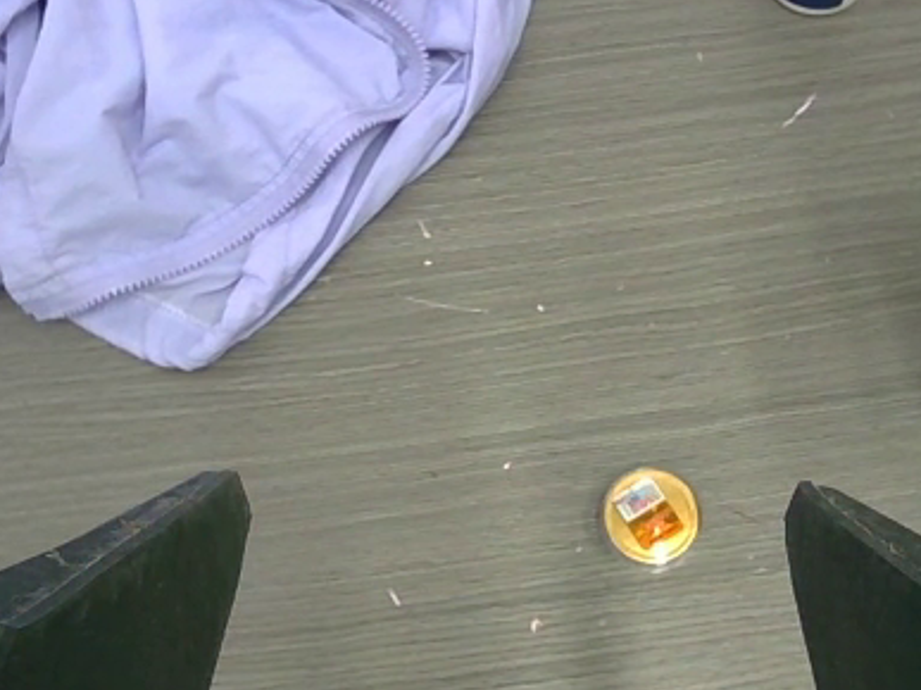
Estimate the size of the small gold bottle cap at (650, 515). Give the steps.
Actual size ~ 3.7 cm
Endpoints: (650, 469), (650, 565)
Size in pixels = 565 - 469 = 96 px
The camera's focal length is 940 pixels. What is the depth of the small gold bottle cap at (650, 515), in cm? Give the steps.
Depth = focal length * actual size / size in pixels = 940 * 3.7 / 96 = 36.2 cm
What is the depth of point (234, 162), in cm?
41.0
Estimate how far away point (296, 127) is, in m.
0.408
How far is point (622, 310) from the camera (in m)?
0.407
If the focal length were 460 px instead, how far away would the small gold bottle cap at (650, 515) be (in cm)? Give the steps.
Depth = focal length * actual size / size in pixels = 460 * 3.7 / 96 = 17.7 cm
